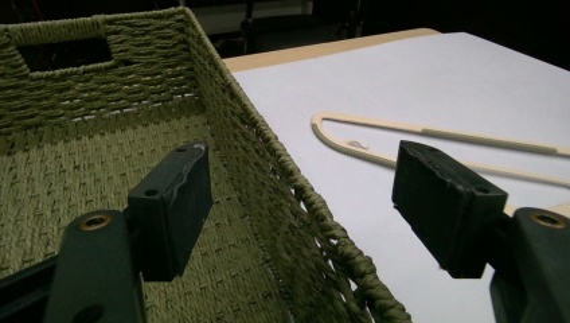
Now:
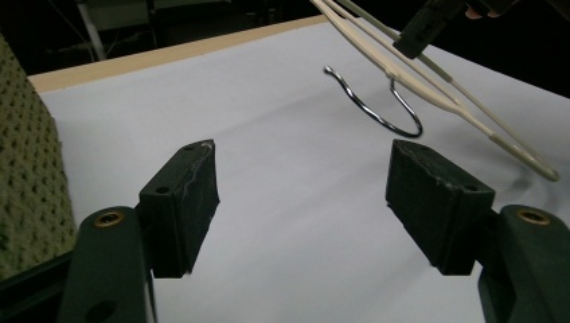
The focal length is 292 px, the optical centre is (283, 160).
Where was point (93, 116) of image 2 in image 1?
hidden
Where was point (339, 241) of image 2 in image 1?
hidden
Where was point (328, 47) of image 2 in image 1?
[433, 58]
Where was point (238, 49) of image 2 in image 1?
[347, 55]
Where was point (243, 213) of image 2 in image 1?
[377, 192]
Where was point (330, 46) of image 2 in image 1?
[434, 57]
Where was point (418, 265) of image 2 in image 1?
hidden
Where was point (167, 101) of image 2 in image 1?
[293, 94]
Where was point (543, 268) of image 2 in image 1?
on the gripper
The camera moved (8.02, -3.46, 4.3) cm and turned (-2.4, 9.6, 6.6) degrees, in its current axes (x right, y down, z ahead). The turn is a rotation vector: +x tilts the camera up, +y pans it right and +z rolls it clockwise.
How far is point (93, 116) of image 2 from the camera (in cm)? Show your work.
Same point in image 1: hidden, so can't triangulate
Estimated depth ≈ 33.5 cm
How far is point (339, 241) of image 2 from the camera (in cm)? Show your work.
Same point in image 1: hidden, so can't triangulate
Estimated depth ≈ 24.2 cm
